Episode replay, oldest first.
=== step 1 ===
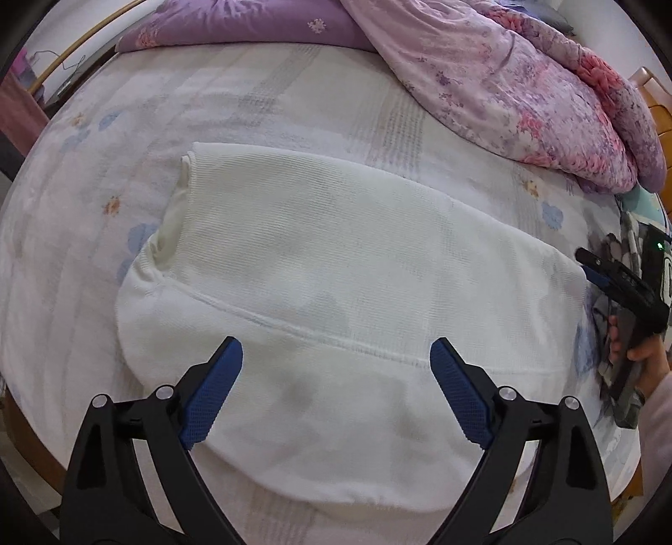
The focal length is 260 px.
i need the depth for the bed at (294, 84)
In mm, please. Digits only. 318
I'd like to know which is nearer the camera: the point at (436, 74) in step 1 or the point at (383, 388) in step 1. point at (383, 388) in step 1
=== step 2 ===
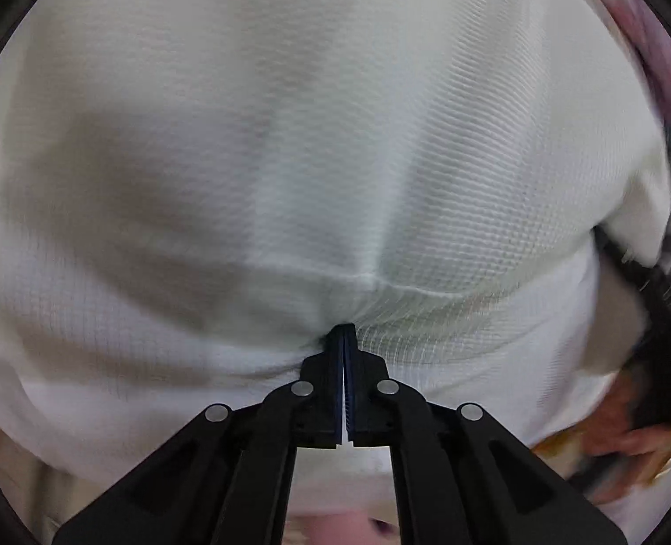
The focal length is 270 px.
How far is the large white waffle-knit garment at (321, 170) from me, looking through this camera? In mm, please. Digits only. 73
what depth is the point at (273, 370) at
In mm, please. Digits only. 102
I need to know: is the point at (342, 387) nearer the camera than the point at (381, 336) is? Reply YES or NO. YES.
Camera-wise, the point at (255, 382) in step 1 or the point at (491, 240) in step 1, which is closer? point at (255, 382) in step 1
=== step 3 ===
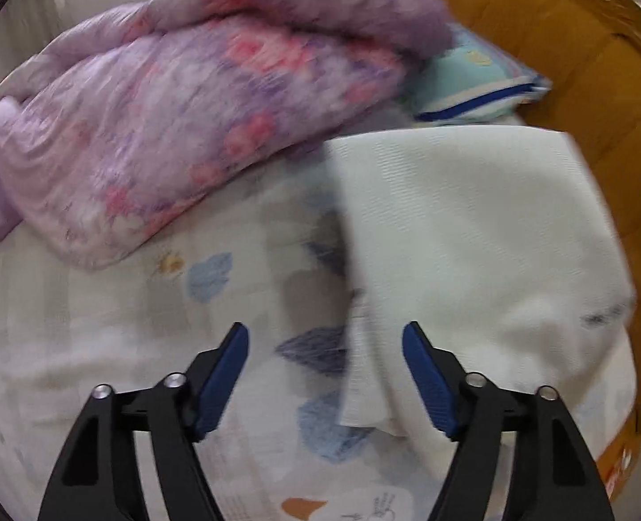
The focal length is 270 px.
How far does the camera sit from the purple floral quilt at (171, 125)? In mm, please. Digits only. 240
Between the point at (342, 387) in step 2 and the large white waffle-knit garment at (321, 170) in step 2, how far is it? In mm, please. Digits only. 67
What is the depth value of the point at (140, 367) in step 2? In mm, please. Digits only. 88
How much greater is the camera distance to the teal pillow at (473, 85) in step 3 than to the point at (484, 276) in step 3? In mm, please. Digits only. 236
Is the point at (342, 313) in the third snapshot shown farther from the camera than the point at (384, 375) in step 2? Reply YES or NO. YES.
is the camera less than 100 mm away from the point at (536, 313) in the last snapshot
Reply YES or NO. NO.
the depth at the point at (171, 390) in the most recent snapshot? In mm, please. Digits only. 71
